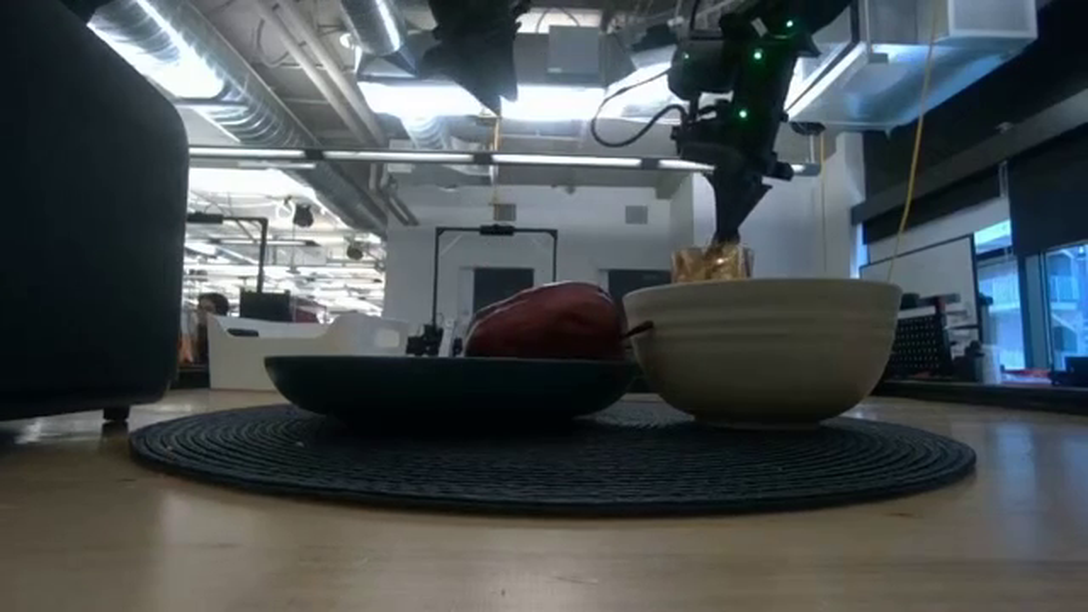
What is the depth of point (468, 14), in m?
0.550
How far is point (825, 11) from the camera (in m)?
0.561
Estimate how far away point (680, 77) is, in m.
0.636
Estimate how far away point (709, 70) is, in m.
0.608
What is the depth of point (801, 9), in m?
0.552
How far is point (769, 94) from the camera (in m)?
0.575
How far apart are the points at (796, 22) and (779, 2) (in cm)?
3.1
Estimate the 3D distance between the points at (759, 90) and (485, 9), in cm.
28.9
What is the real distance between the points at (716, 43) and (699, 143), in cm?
13.8
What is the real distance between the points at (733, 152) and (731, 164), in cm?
1.1
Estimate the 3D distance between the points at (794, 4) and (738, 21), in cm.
5.4
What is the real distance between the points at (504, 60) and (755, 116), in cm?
26.9
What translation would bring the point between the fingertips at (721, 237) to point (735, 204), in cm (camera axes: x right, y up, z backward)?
0.5, 3.2, 3.2
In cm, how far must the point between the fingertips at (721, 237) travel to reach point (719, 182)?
6.5
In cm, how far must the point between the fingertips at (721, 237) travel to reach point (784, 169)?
10.7
